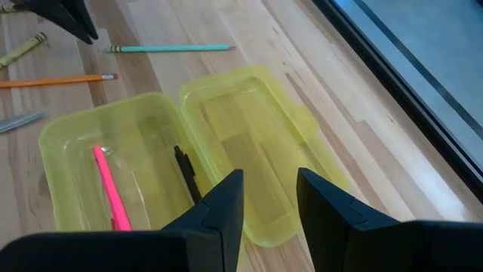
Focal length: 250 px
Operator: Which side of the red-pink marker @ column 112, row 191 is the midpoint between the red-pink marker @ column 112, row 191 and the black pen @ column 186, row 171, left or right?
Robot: Right.
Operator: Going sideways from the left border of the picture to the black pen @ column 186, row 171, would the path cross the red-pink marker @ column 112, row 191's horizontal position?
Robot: Yes.
